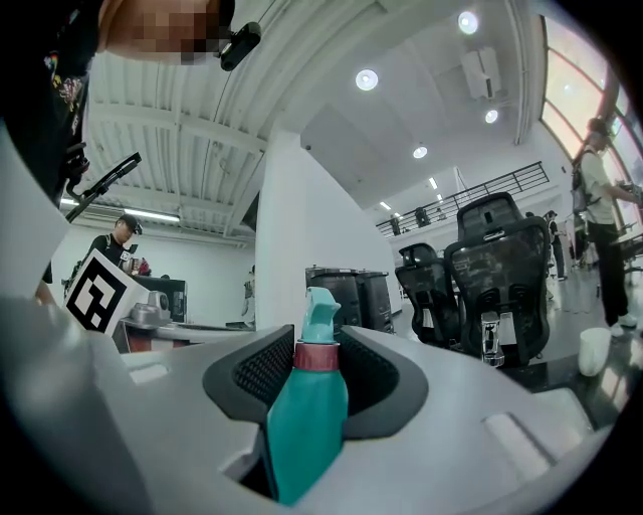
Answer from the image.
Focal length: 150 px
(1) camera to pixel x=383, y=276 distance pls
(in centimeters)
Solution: ~192.7 cm.
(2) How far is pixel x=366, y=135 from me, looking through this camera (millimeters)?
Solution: ~4119 mm.
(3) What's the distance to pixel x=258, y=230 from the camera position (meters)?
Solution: ~1.046 m.
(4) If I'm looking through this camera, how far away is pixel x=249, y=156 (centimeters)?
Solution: ~169.9 cm.
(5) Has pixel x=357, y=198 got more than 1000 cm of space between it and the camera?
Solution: No.
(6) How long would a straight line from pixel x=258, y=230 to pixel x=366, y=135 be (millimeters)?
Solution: ~5200 mm.
